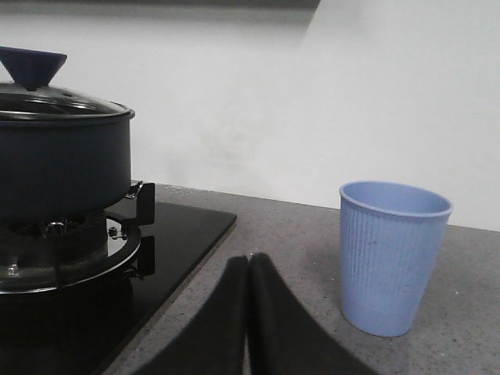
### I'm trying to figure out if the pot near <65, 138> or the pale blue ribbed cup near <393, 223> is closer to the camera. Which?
the pale blue ribbed cup

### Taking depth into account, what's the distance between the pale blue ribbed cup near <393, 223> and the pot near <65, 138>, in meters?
around 0.249 meters

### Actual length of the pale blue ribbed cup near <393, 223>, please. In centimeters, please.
around 12.0 centimeters

